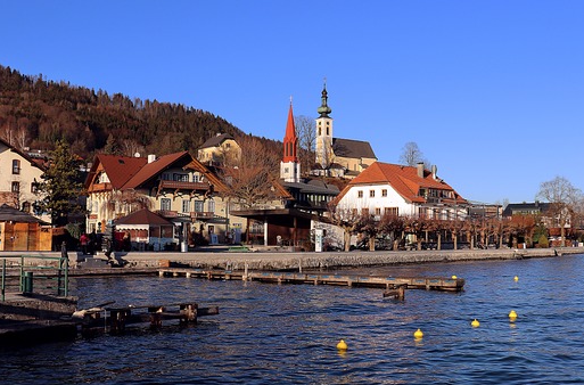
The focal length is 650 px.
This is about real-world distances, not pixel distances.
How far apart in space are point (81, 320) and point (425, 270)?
38.8 meters

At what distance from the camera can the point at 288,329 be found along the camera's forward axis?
2340cm

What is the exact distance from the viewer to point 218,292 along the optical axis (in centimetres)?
3487

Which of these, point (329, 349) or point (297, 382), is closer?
point (297, 382)

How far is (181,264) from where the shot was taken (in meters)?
47.2

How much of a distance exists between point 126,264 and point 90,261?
8.58 feet

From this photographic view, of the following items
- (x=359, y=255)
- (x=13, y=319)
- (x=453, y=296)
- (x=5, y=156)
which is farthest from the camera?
(x=5, y=156)

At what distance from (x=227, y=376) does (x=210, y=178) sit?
64.5 m

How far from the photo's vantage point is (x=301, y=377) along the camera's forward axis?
1633cm

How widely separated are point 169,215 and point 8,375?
191 feet

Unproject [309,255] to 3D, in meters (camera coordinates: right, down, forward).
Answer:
(1.47, 5.43, 55.55)

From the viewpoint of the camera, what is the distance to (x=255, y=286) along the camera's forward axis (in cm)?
3890

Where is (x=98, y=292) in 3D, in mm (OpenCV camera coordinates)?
(-9910, 5106, 33112)

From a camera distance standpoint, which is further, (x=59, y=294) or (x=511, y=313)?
(x=511, y=313)

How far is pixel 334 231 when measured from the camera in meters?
74.4

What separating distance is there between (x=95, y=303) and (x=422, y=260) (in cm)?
4321

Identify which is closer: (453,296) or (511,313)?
(511,313)

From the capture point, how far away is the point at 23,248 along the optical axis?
48570 millimetres

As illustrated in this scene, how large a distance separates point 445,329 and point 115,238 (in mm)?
35827

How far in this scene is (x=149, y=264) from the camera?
45.9 m

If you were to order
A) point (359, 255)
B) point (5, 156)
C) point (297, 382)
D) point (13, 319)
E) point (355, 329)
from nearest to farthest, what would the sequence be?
point (297, 382)
point (13, 319)
point (355, 329)
point (359, 255)
point (5, 156)

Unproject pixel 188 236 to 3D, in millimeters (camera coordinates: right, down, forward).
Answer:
(-10729, 4550, 67093)

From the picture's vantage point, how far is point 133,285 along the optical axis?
37173 millimetres
